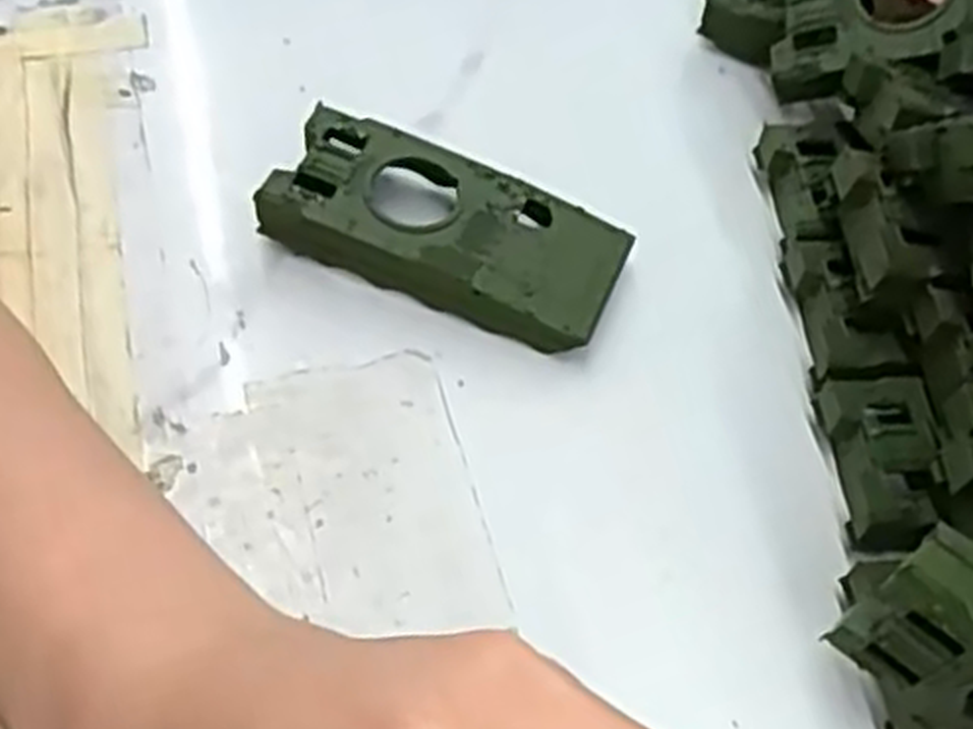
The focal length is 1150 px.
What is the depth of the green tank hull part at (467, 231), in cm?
34.6
